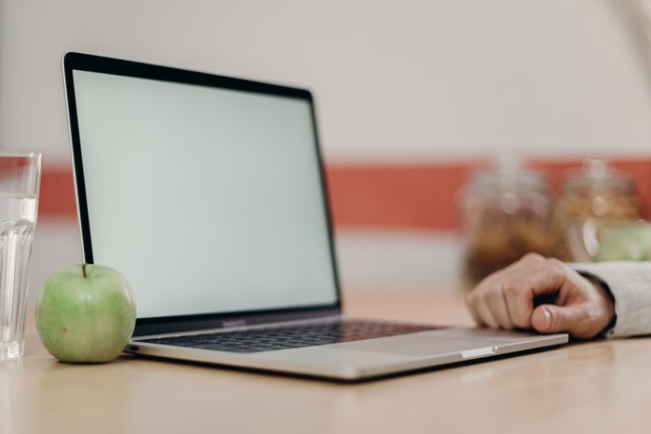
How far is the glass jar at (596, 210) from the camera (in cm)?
166.0
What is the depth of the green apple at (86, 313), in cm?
76.5
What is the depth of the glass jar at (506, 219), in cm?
176.1
